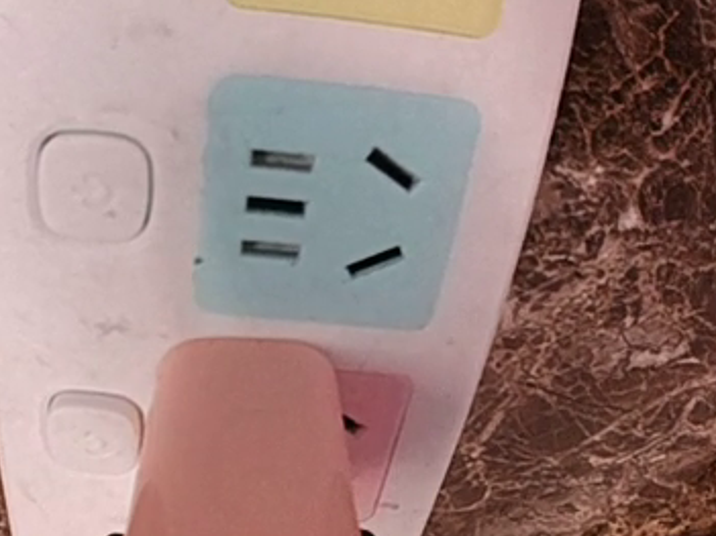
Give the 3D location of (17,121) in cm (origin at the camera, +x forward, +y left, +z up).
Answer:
(7.8, 4.2, 1.8)

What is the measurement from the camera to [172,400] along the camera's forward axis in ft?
0.285

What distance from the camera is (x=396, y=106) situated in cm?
8.5

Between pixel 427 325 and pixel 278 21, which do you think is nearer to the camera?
pixel 278 21

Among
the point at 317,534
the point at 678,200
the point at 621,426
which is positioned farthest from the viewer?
the point at 621,426

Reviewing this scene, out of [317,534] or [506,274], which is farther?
[506,274]

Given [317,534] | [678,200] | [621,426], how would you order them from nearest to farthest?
[317,534], [678,200], [621,426]

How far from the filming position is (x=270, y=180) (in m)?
0.087

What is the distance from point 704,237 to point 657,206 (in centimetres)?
1.6

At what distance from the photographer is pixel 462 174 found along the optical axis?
0.296ft

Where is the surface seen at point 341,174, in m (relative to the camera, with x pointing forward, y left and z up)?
(0.088, 0.002, 0.012)

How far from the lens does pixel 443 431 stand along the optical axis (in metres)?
0.112

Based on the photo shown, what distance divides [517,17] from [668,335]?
3.77 inches

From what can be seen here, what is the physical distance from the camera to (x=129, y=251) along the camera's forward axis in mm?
89

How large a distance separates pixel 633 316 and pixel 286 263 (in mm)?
87

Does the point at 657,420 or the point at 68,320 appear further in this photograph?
the point at 657,420

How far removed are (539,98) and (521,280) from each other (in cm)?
5.5

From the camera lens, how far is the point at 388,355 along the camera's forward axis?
10.3 centimetres

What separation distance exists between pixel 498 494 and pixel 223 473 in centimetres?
10.8

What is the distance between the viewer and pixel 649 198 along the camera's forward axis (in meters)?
0.131

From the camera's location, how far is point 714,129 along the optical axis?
0.413 feet

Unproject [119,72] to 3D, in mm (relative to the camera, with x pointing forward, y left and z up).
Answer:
(78, 28, 23)

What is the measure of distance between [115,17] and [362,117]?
0.032m
